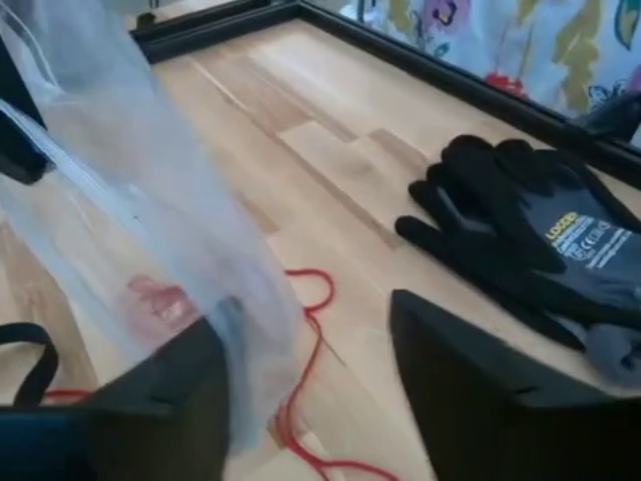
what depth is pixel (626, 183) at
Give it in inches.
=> Roughly 14.4 in.
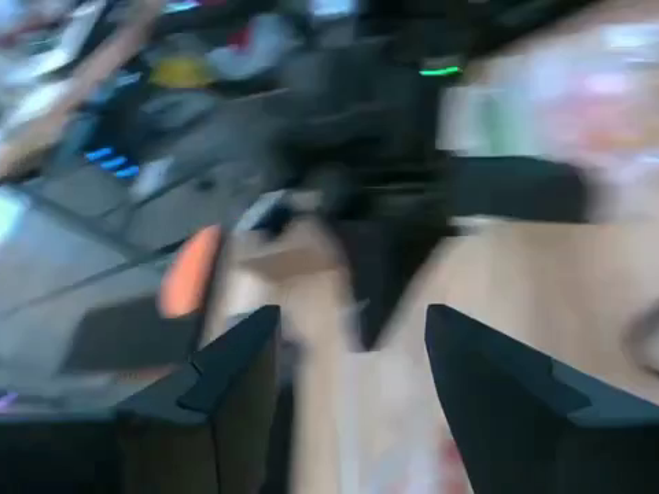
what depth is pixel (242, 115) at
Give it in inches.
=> Roughly 6.6 in.
